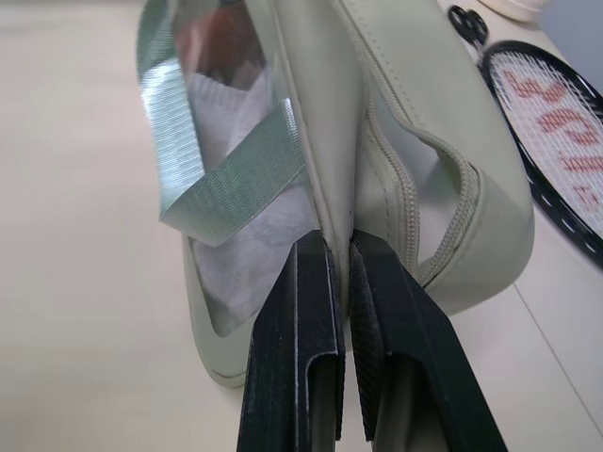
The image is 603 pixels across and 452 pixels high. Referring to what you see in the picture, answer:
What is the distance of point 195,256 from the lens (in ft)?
0.695

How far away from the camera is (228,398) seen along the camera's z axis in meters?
0.193

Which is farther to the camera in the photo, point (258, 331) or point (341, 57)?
point (341, 57)

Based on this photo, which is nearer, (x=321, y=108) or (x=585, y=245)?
(x=321, y=108)

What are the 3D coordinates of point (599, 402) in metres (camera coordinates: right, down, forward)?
(0.239, 0.139, 0.288)

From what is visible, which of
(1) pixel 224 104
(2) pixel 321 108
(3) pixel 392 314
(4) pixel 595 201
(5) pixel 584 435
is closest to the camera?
(3) pixel 392 314

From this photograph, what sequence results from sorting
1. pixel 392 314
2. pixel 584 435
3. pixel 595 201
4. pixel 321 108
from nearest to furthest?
pixel 392 314, pixel 321 108, pixel 584 435, pixel 595 201

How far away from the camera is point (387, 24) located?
122 millimetres

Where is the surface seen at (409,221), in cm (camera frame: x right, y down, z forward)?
(3.0, -0.1, 9.8)

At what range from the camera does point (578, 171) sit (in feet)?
1.390

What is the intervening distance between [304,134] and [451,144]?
0.047 m

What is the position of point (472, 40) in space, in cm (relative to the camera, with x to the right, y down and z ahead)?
(22.8, -24.1, 47.5)

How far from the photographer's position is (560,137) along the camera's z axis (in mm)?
445

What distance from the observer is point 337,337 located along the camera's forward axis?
0.061 meters

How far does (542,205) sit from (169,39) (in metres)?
0.365

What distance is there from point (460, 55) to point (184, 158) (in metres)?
0.118

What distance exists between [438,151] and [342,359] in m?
0.072

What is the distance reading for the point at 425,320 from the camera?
64 mm

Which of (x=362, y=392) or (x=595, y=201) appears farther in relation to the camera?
(x=595, y=201)

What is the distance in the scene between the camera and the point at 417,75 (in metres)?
0.118

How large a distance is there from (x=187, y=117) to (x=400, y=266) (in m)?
0.133

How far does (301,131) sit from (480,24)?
534 millimetres

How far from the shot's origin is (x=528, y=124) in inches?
17.20
